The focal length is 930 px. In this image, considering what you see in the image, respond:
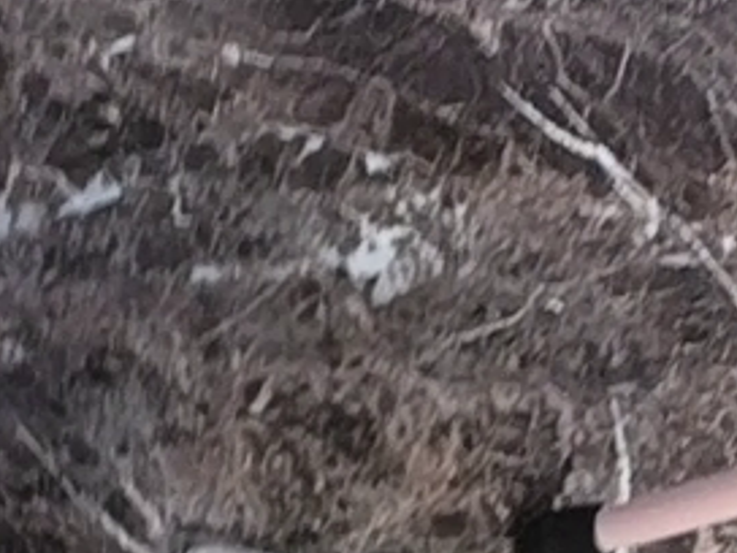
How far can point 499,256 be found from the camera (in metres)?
0.32

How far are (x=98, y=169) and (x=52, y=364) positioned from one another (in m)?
0.06

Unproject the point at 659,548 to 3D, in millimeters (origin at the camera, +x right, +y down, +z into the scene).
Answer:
(99, 91, 295)

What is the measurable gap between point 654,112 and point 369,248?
0.16 m

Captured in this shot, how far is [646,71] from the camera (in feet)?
1.26

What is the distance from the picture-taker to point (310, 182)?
0.30 metres

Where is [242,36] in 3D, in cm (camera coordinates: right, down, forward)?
(-4.3, -8.2, 30.9)

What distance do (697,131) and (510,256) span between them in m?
0.13

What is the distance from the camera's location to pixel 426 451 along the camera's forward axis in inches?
10.88

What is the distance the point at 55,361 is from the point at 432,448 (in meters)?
0.11

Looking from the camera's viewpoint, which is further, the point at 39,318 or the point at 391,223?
the point at 391,223

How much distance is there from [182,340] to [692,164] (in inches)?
8.99

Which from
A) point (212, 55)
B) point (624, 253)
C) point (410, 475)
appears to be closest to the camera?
point (410, 475)

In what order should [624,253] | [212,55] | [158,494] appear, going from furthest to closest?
[624,253]
[212,55]
[158,494]

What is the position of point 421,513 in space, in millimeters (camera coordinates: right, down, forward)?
(16, 70, 268)

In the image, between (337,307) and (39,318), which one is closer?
(39,318)

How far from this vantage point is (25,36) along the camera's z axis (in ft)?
0.91

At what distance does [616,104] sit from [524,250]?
0.300 feet

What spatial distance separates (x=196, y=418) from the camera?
0.25 meters

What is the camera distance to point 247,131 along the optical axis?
0.968 feet

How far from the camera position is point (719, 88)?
0.40 metres

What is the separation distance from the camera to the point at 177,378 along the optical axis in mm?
255
